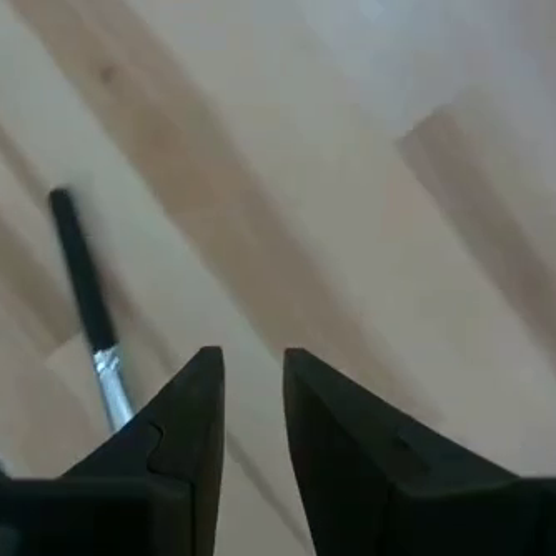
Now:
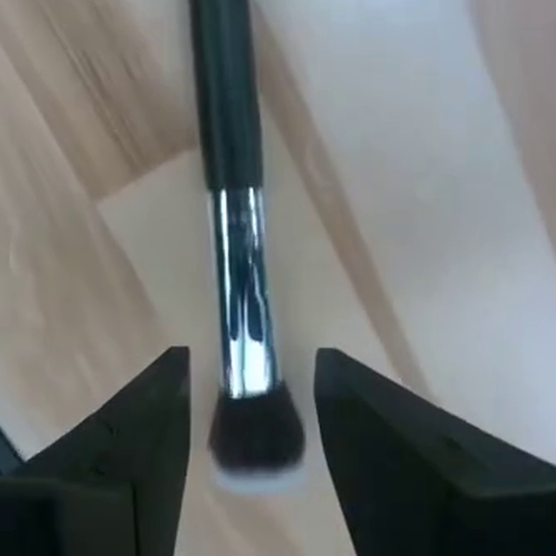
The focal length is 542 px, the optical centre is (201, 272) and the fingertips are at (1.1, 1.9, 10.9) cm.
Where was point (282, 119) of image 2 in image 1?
[126, 312]
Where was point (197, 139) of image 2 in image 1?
[81, 325]
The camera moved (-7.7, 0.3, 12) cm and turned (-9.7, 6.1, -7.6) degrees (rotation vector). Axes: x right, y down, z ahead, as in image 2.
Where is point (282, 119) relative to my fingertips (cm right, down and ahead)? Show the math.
Match in image 1: (126, 312)
Lens distortion: small
With the camera's turn undone = (126, 312) rotated by (9.7, -6.1, 7.6) degrees = (67, 206)
Parallax in x = 67 - 282 = -215 px
Pixels from centre = 67 - 201 = -134 px
Depth = (focal length * move right - pixels from centre * move ahead) / parallax = (542 * (-7.7) - (-134) * 12) / (-215) = (-4173.4 - (-1608)) / (-215) = -2565.4 / (-215) = 11.9 cm
Right of the camera = (x - centre x) * depth / focal length = (282 - 201) * 11.9 / 542 = 1.8 cm
Down from the camera = (y - centre y) * depth / focal length = (119 - 272) * 11.9 / 542 = -3.4 cm
From the fingertips = (right, down, depth) - fingertips = (1.8, -3.4, 11.9) - (1.1, 1.9, 10.9) = (0.7, -5.3, 1.0) cm
Would closing now pinch that exact spot? no
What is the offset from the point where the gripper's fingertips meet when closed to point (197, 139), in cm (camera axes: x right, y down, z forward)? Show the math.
Match in image 1: (81, 325)
Lens distortion: small
With the camera's turn undone = (81, 325) rotated by (9.7, -6.1, 7.6) degrees = (19, 213)
Parallax in x = 19 - 197 = -178 px
Pixels from centre = 19 - 201 = -182 px
Depth = (focal length * move right - pixels from centre * move ahead) / parallax = (542 * (-7.7) - (-182) * 12) / (-178) = (-4173.4 - (-2184)) / (-178) = -1989.4 / (-178) = 11.2 cm
Right of the camera = (x - centre x) * depth / focal length = (197 - 201) * 11.2 / 542 = -0.1 cm
Down from the camera = (y - centre y) * depth / focal length = (139 - 272) * 11.2 / 542 = -2.7 cm
From the fingertips = (right, down, depth) - fingertips = (-0.1, -2.7, 11.2) - (1.1, 1.9, 10.9) = (-1.2, -4.6, 0.3) cm
Would closing now pinch that exact spot? no
